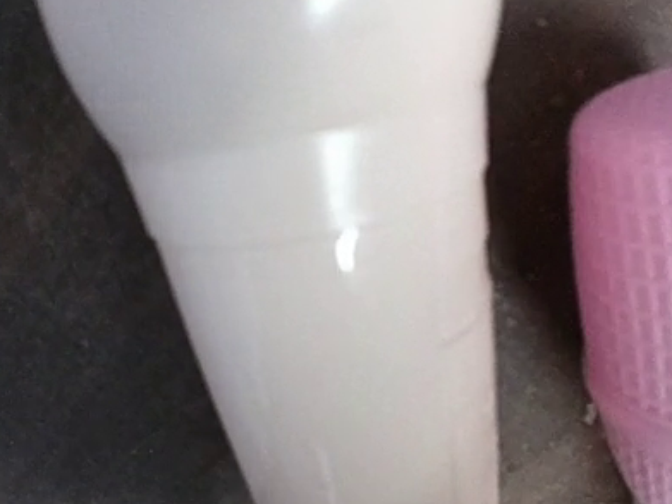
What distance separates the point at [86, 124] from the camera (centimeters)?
8.0 centimeters
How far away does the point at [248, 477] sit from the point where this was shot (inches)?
2.6 inches
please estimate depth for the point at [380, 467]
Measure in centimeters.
5.7 centimeters
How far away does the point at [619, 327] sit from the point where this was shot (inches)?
2.4 inches
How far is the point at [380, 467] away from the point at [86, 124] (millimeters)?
63 millimeters
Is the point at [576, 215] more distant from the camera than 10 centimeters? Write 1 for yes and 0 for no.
0
